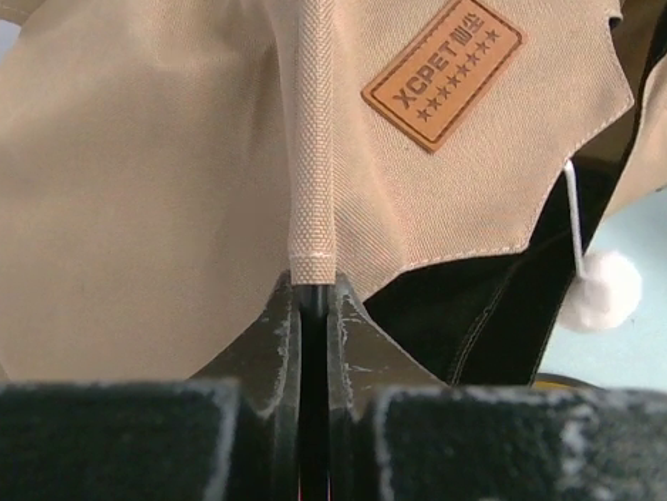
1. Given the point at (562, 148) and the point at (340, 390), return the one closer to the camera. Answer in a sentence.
The point at (340, 390) is in front.
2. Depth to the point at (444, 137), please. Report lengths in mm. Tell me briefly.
About 174 mm.
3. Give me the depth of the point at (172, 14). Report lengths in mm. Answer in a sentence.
I'd say 179 mm.
